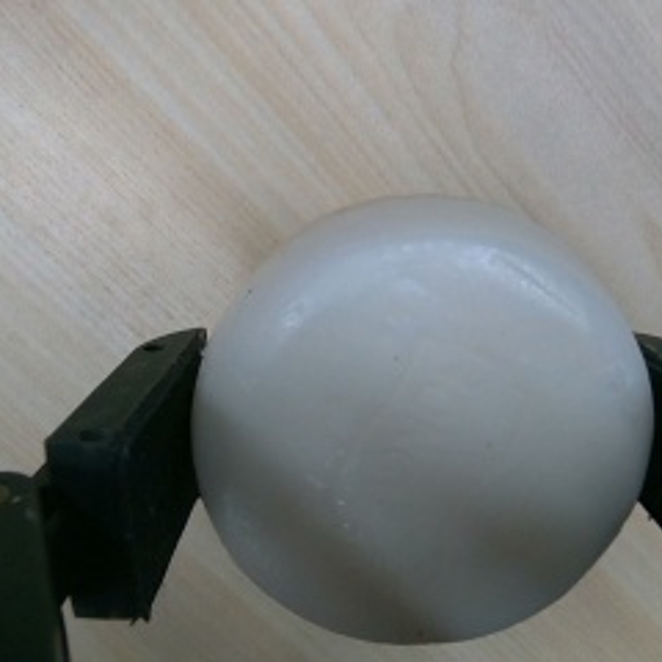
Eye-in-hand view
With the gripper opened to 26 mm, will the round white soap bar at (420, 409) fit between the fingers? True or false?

False

